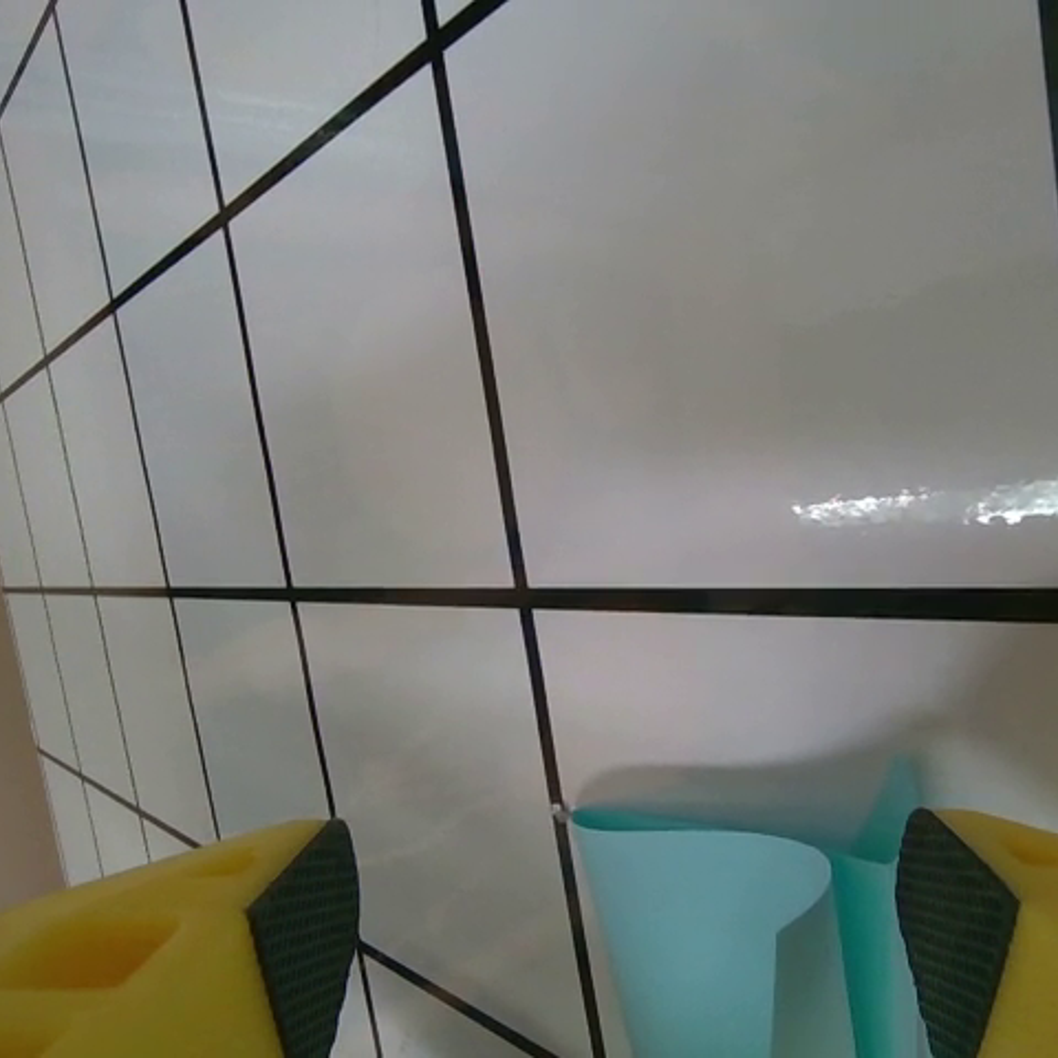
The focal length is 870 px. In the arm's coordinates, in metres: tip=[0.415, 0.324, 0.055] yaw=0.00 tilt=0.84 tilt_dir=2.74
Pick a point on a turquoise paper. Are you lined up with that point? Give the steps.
Turquoise paper: at (752, 942)
Spot straight below the gripper: (828, 751)
Gap right in the picture ≈ -0.012 m
Gap up in the picture ≈ -0.035 m
Picture right, in the arm's axes = (cos(yaw), sin(yaw)) = (cos(0.00), sin(0.00)) = (1.000, 0.000)
Picture up, in the arm's axes = (-sin(yaw), cos(yaw)) = (0.000, 1.000)
Move = gap right × picture right + gap up × picture up = -0.012 × (1.000, 0.000) + (-0.035) × (0.000, 1.000) = (-0.012, -0.035) m
New position = tip + move = (0.415, 0.324) + (-0.012, -0.035) = (0.403, 0.289) m
Length of the move = √((-0.012)² + (-0.035)²) = 0.037 m
Lined up (within 0.02 m)? 0.037 ≥ 0.02, so no
